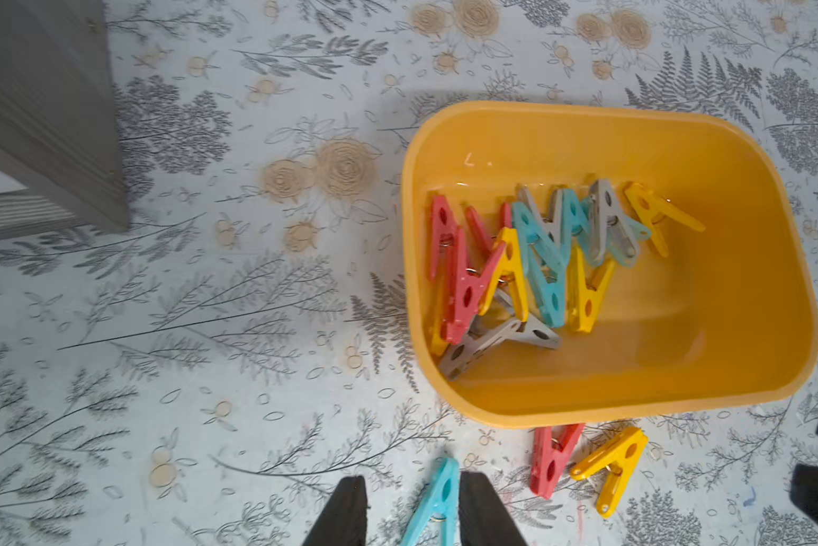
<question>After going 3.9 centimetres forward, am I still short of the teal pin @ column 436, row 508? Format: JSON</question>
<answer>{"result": true}</answer>
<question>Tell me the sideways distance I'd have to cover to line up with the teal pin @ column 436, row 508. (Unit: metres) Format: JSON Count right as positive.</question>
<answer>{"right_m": 0.018}</answer>
